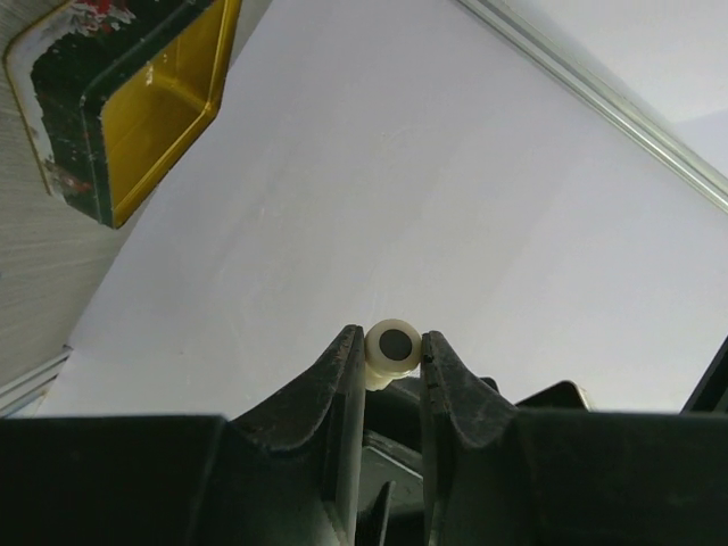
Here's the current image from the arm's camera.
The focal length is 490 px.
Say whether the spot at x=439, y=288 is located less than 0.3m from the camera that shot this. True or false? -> False.
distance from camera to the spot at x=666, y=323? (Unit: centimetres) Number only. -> 79.2
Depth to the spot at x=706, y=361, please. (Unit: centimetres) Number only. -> 81.2
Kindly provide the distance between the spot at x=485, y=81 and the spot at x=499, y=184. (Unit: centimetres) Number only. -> 15.2
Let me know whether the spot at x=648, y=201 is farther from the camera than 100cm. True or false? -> False.
